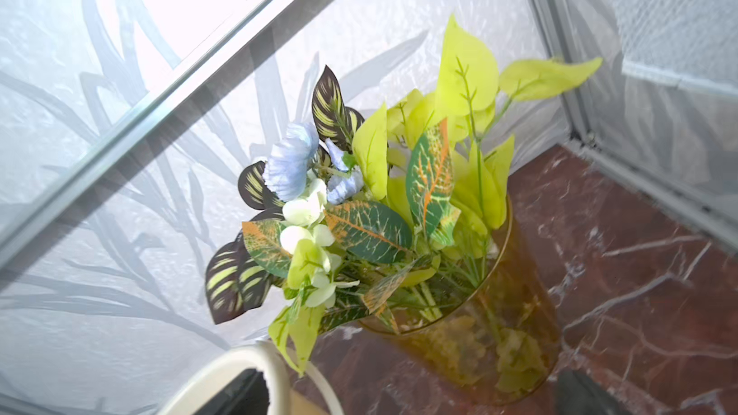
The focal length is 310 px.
Input: What's the distance from the claw tips to the plant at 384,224? Measure in centimetres.
Output: 14.2
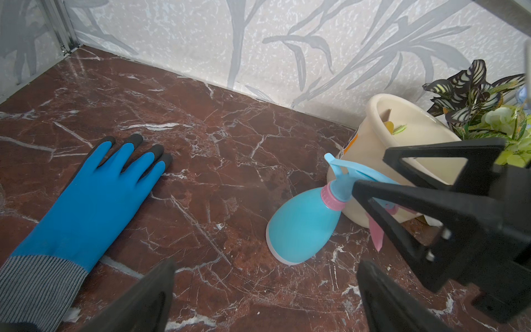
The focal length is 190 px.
Input: What's the distance from the claw tips to the glove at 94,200? Measure in centimetres.
Output: 26.3
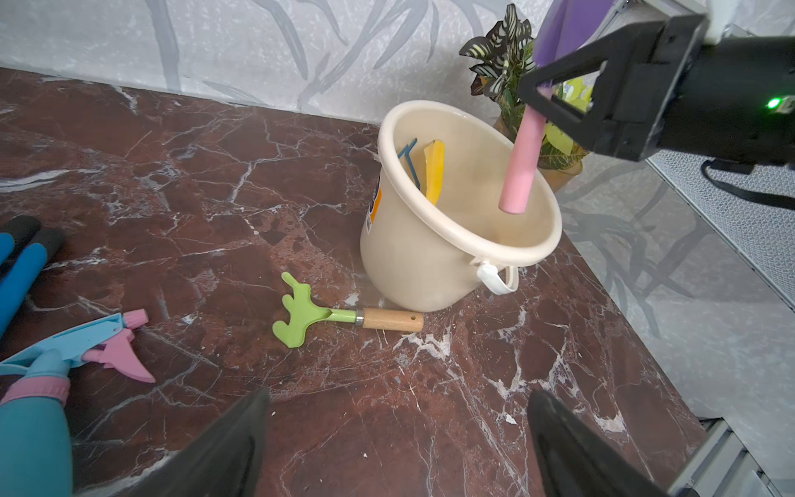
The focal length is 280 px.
Input: What's the distance from the claw tips to the cream bucket at 408,266? Measure in centimetres.
Output: 20.9
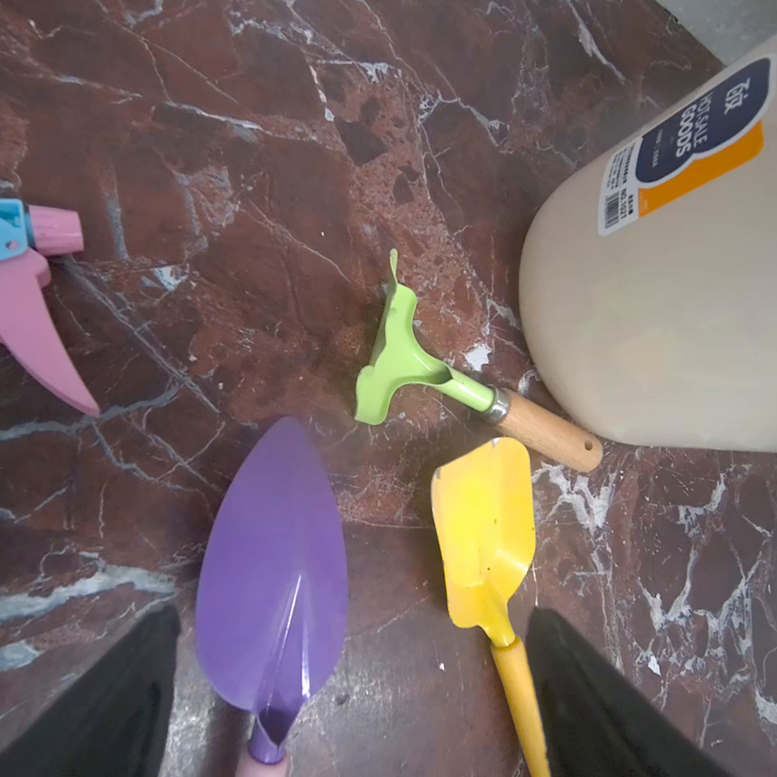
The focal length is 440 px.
Input: What's the distance from the claw tips to the cream bucket at 739,316? Measure in centimetres.
Output: 18.7
